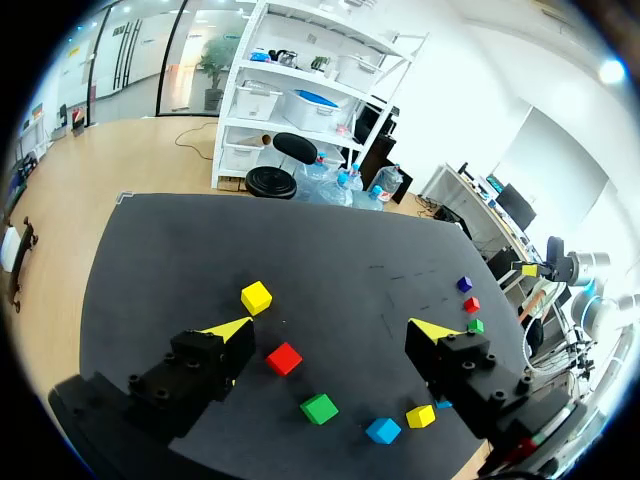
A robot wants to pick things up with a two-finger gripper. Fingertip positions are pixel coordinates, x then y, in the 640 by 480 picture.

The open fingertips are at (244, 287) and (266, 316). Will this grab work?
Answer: Yes

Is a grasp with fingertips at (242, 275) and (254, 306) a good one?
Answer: No

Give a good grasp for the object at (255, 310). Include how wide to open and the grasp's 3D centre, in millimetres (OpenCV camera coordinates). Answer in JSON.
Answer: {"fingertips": [[245, 282], [265, 323]], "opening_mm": 67, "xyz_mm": [-103, 80, 269]}

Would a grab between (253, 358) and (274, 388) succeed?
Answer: No

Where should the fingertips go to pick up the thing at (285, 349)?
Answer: [[268, 346], [295, 375]]

